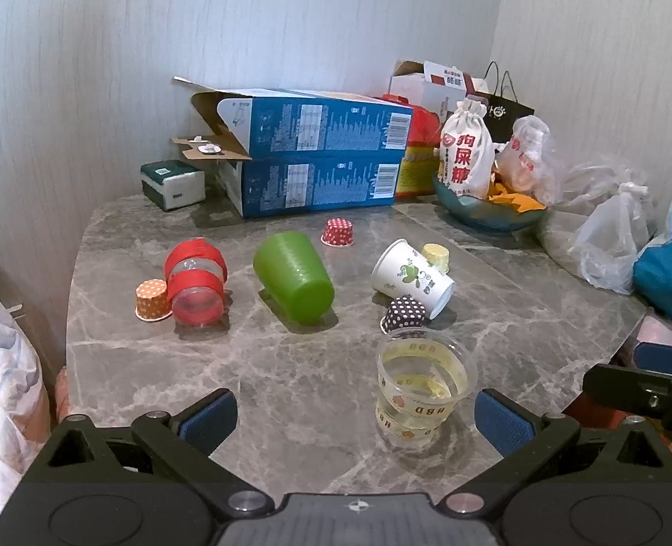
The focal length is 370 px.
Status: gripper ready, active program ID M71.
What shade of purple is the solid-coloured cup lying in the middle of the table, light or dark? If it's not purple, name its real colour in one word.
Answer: Green
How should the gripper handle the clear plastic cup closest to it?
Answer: Grip gently to avoid crushing it
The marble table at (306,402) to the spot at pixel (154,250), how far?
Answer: Just about 13.0 in.
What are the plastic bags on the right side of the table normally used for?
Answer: Carrying or storing items
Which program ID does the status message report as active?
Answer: The active program ID is M71.
